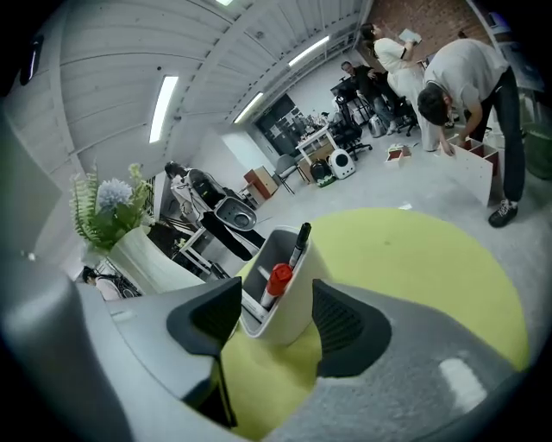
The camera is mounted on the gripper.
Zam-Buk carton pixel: not visible
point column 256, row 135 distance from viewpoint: 4.38 metres
